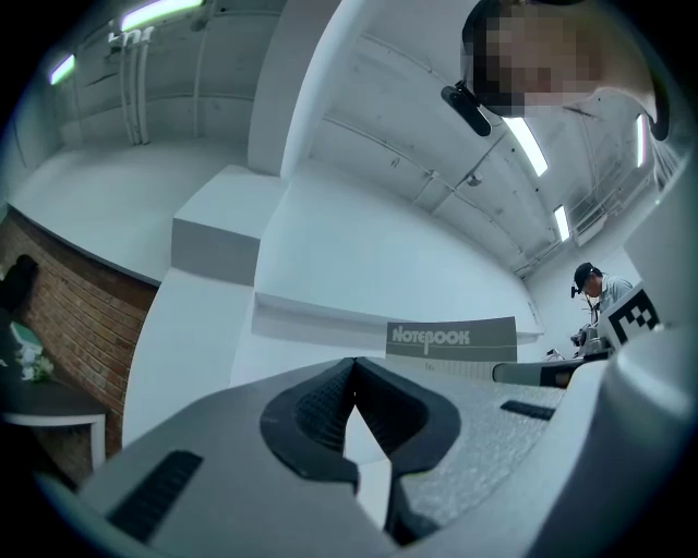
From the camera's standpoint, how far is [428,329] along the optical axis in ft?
0.76

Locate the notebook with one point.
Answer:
(449,337)

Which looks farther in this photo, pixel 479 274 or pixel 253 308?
pixel 479 274

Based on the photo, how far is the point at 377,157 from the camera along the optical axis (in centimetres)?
157.7

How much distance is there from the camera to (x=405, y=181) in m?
1.78

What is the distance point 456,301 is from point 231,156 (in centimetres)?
242.5

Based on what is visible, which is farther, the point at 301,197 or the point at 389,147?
the point at 389,147

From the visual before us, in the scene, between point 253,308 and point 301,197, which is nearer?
point 253,308

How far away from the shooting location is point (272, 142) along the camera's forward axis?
692mm

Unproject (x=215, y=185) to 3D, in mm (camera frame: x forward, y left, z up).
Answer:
(633, 678, 463)

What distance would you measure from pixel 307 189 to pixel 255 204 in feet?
2.19

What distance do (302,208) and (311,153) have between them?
1031mm

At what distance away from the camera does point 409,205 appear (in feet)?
6.25

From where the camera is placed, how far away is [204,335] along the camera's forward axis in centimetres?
46.4

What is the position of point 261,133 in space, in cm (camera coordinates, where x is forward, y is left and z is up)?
(64.4, 46.7, 76.2)

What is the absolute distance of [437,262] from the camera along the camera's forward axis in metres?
1.44

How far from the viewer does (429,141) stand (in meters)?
1.49

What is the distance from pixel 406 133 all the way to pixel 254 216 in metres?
1.92
